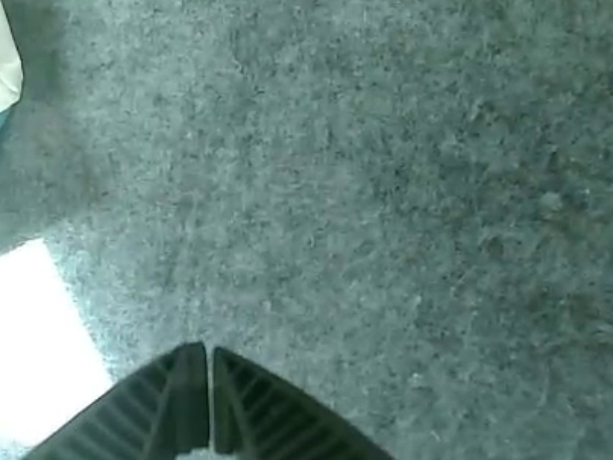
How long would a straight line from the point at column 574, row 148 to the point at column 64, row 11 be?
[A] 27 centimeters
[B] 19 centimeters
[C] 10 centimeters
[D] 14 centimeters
B

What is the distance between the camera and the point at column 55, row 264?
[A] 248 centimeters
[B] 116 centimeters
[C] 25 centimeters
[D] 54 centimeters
C

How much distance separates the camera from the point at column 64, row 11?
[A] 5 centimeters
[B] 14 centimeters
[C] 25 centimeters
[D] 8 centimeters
C

